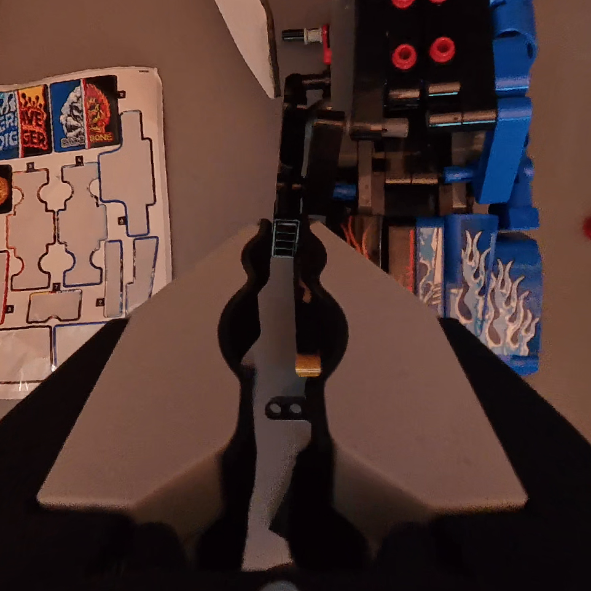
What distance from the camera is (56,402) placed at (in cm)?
7.7

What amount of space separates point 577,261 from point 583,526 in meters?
0.163

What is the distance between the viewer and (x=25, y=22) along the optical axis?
0.739 ft

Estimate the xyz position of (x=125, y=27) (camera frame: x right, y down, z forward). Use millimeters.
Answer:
(-79, -125, 221)

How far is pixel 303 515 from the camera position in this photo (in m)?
0.202

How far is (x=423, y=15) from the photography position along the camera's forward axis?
11.9cm

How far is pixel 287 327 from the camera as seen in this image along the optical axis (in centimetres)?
20.9

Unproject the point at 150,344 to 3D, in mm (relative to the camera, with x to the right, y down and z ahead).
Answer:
(-26, 8, 88)

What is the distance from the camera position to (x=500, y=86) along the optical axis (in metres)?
0.116

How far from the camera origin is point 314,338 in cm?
15.2

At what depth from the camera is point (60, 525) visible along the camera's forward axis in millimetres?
62

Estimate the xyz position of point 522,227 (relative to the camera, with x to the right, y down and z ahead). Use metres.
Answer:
(0.066, -0.021, 0.146)

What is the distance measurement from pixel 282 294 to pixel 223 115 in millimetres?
84

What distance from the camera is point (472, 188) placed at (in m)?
0.137
